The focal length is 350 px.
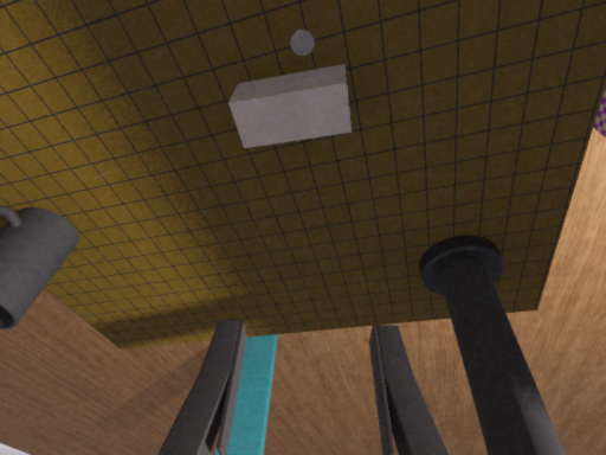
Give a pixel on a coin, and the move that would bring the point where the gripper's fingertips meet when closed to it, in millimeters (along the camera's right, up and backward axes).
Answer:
(302,43), offset (-2, 177, -127)

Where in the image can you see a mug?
[30, 257]

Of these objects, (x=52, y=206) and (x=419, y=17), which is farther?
(x=52, y=206)

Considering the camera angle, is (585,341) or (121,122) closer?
(121,122)

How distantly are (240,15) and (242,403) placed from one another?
1.639m

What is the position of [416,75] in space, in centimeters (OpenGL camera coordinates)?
(8.9, 11.9, -27.2)

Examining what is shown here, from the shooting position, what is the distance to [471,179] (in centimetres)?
33.5

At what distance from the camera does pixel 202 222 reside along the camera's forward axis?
0.394 m

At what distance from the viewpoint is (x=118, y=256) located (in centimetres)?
44.4

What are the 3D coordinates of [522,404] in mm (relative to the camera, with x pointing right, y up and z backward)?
(169, -137, -268)

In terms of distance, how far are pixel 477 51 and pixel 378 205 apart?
159 mm

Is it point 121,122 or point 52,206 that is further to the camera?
point 52,206

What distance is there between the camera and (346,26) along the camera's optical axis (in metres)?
0.252

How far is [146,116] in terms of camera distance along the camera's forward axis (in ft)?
1.016

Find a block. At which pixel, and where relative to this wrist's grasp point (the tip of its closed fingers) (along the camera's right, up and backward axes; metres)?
(292,107), offset (-0.009, 0.128, -0.122)

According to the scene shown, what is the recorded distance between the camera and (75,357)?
230.6cm

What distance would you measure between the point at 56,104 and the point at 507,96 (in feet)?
1.259

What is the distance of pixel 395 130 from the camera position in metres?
0.305

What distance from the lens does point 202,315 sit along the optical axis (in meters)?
0.527

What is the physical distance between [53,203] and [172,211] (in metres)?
0.133
